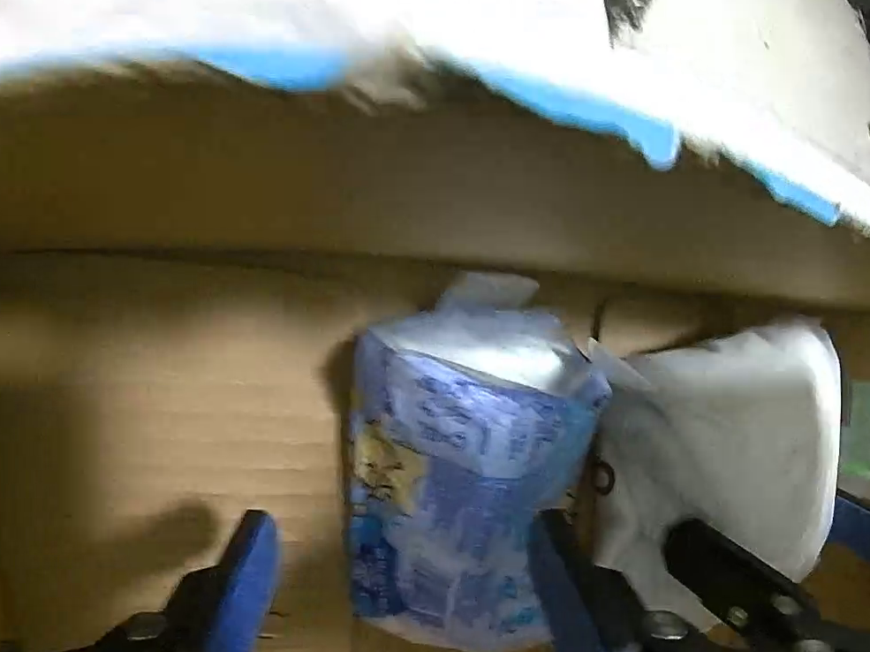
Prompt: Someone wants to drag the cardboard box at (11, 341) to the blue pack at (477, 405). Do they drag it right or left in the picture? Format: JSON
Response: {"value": "right"}

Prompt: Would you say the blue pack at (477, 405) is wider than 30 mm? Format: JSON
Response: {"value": true}

